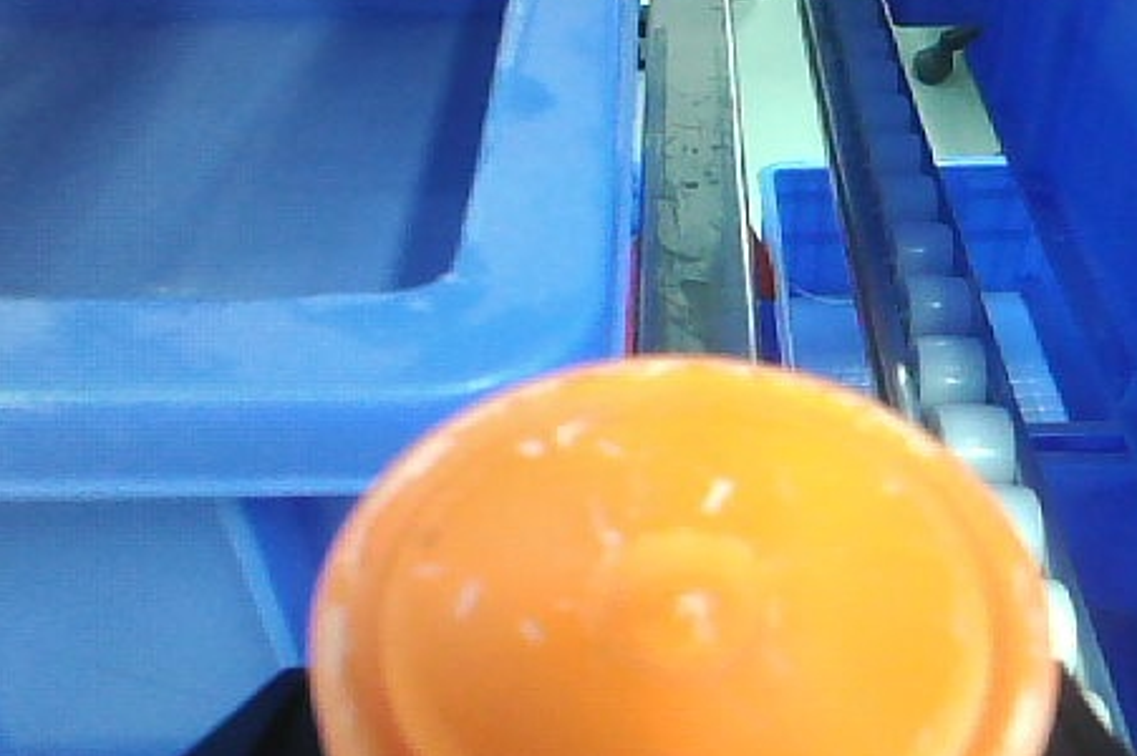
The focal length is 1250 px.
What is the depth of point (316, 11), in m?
0.552
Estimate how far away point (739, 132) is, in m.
0.426
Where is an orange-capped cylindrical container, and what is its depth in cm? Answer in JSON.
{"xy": [684, 674], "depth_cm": 7.5}
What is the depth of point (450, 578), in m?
0.080
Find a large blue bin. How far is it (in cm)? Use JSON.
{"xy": [253, 124], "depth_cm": 49.3}
